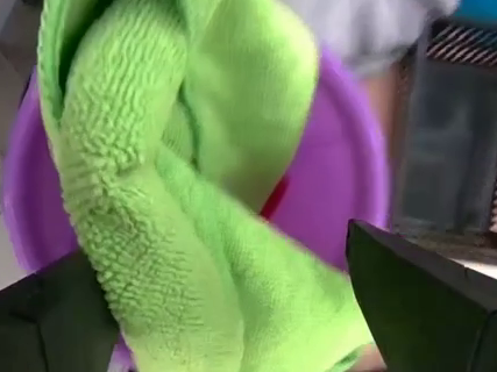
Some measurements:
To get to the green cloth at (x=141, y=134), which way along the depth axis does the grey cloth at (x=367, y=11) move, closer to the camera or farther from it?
closer
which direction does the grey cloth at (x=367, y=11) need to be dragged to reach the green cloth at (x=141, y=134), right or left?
left
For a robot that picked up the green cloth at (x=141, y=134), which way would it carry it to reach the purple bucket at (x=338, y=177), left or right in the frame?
right
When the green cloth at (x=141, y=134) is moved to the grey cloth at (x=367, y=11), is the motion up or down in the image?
up
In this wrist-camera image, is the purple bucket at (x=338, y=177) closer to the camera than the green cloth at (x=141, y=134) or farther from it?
farther
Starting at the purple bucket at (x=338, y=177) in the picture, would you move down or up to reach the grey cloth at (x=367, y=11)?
up
